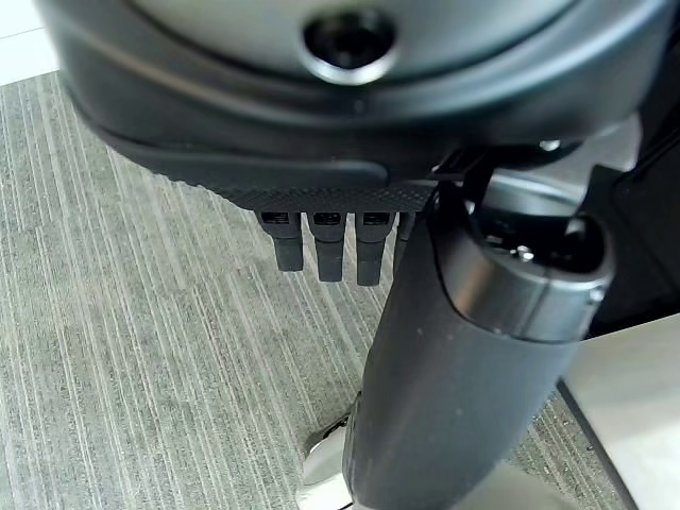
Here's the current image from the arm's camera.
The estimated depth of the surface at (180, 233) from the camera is 0.62 meters.
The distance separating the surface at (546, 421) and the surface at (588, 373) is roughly 0.51 meters.
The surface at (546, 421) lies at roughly 0.54 meters from the camera.
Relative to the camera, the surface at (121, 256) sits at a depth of 0.60 meters.
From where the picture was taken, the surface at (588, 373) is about 0.14 meters away.
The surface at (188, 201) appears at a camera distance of 0.65 meters.
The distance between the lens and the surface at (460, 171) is 0.06 meters.
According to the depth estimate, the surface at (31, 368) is 0.52 meters from the camera.
